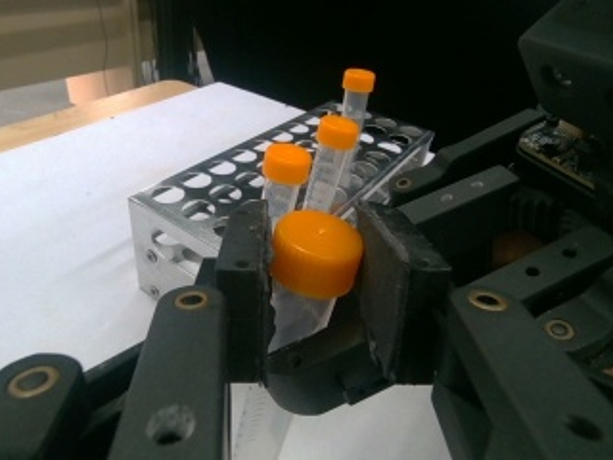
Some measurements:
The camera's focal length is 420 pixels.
Q1. Would you say pixel x=355, y=434 lies more than 94 mm from where the camera is? Reply YES or NO.
A1. YES

Q2. What distance separates pixel x=123, y=298 from the camera? A rough figure will do. Tell me briefly.
A2. Pixel x=123, y=298 sits about 262 mm away.

Q3. The smooth orange screw cap located at x=318, y=255 is how far from the camera? A rough figure will do. Tell me briefly.
A3. Approximately 95 mm.

Q4. Along the viewing direction, how far away is pixel x=154, y=275? A rough figure will do. Tell me briefly.
A4. Its depth is about 252 mm.

